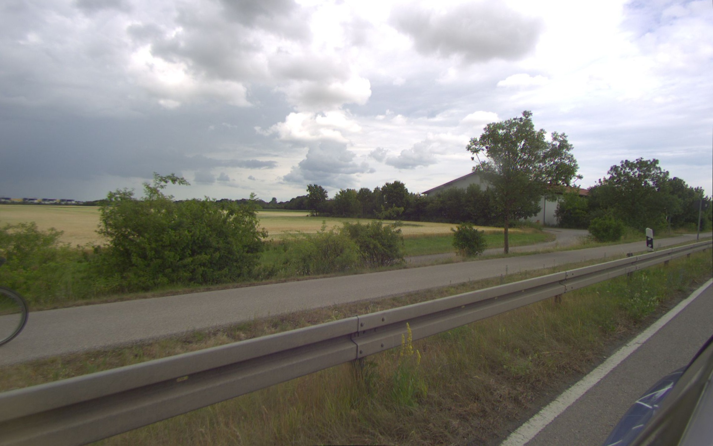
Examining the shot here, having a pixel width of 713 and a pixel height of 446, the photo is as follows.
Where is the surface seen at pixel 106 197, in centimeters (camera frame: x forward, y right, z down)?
(854, -570, -47)

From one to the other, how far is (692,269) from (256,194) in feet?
38.7

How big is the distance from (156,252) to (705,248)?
2086cm

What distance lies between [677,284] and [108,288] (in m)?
12.0

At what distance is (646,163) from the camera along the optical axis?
4098cm

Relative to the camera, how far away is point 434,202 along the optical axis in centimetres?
6586

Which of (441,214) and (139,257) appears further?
(441,214)

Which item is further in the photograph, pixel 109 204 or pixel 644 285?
pixel 109 204

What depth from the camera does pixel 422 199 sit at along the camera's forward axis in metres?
65.9

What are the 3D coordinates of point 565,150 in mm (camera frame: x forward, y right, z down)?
(16882, 9768, -3005)

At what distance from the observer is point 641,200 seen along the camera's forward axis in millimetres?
39719

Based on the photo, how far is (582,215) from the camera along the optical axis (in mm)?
58612

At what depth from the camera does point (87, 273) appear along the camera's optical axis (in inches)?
312

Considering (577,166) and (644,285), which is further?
(577,166)

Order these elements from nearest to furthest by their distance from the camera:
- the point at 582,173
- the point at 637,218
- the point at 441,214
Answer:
the point at 582,173, the point at 637,218, the point at 441,214

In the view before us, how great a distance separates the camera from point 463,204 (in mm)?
59291

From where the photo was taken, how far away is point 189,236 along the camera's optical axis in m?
8.51

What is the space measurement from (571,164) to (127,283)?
17.6m

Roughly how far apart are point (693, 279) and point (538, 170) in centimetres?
1286

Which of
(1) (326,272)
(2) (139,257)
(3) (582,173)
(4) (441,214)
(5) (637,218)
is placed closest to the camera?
(2) (139,257)

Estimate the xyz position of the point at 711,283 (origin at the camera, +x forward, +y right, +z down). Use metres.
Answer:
(8.91, 8.70, 1.50)

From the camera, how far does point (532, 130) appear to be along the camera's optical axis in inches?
643

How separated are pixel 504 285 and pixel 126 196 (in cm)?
915
